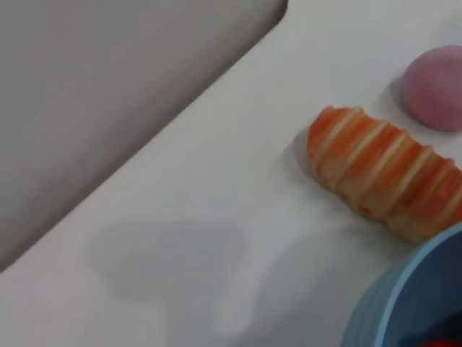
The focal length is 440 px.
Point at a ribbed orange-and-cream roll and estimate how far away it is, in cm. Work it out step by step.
Position in the image: (392, 178)
Edge pixels: (361, 213), (409, 136)
Size in pixels = √((409 − 361)² + (213 − 136)²) = 91 px
True size ≈ 6.1 cm
Distance = focal length × true size ÷ size in pixels = 440 × 6.1 ÷ 91 = 29.5 cm
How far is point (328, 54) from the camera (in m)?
0.377
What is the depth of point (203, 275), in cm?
29.1
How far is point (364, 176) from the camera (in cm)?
28.6
